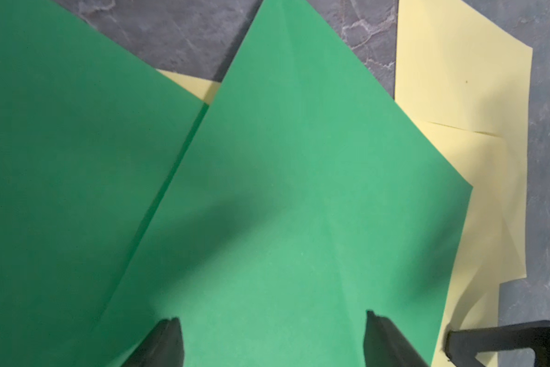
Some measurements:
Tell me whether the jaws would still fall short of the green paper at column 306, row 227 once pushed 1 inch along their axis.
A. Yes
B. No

A

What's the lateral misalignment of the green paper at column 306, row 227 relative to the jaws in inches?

Right 0.7 inches.

